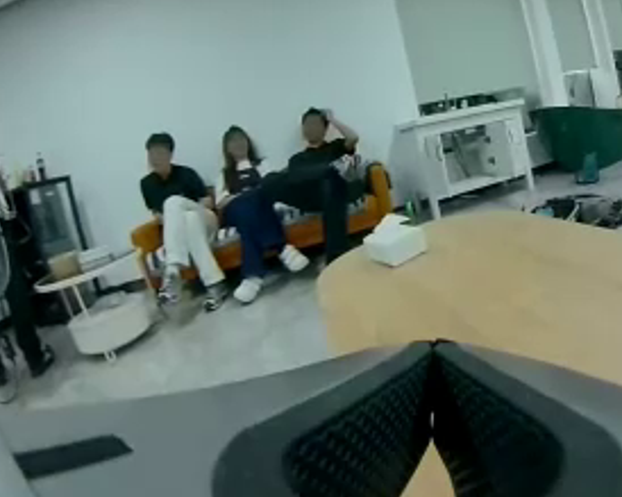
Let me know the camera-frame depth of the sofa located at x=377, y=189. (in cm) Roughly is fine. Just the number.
224

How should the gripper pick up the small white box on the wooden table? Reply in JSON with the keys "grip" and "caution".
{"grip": "close gently on two opposite sides of the box", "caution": "use light force so the box is not crushed"}

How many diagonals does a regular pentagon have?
A regular pentagon has five diagonals.

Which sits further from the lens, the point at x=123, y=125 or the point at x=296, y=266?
point at x=123, y=125

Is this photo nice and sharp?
No, it looks soft and blurry, with little fine detail.

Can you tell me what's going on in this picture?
Three people sit side by side on an orange-framed sofa against a pale wall, seen past a dark gripper and a light wooden table with a white box on it.

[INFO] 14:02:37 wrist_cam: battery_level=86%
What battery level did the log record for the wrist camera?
The log recorded a battery level of 86%.

